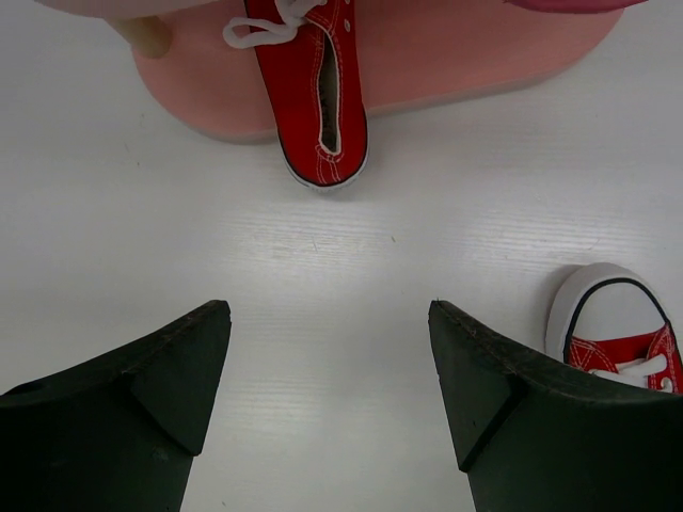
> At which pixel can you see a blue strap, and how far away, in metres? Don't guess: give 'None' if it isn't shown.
None
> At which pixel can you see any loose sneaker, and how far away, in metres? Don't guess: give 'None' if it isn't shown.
(614, 325), 0.293 metres
